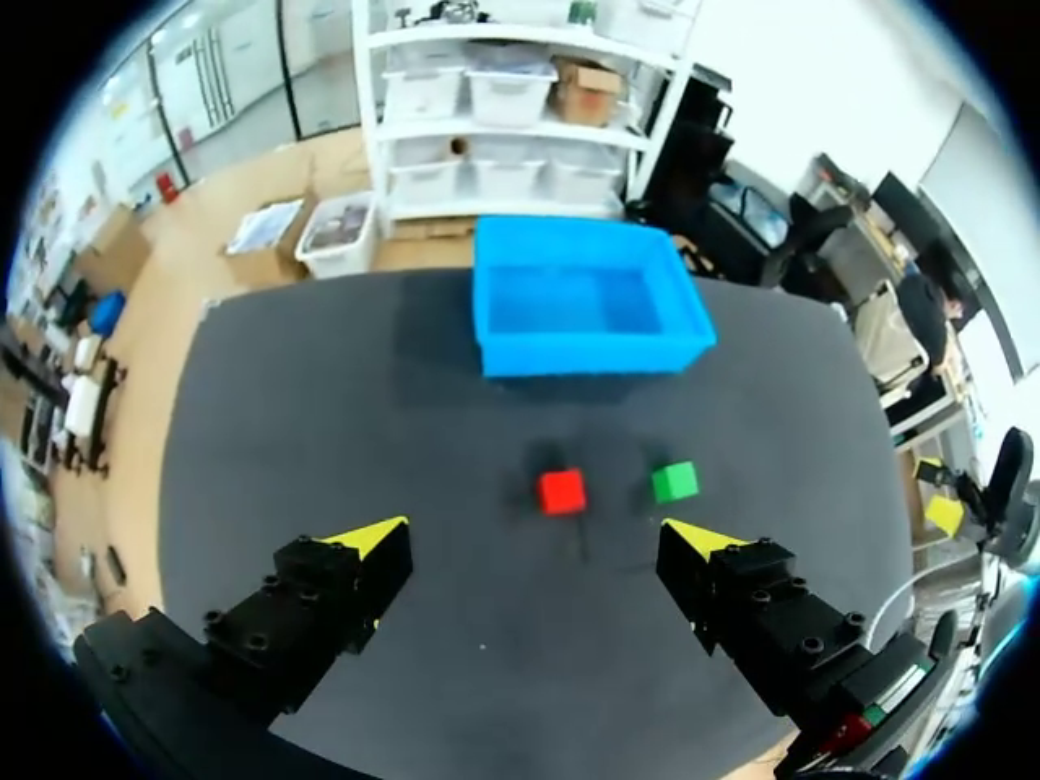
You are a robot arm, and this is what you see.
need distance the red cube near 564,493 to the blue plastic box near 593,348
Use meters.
0.127 m.
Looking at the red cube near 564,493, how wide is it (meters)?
0.036 m.
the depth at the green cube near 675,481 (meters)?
0.280 m.
